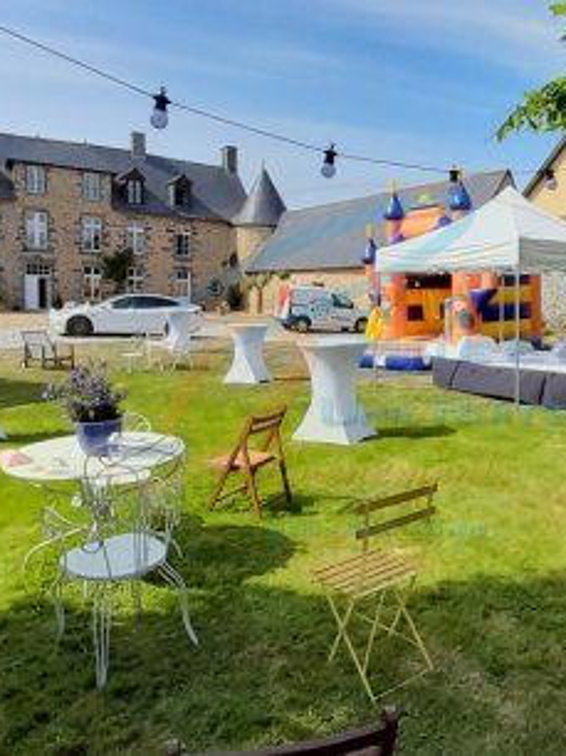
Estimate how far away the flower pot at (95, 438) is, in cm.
435.9
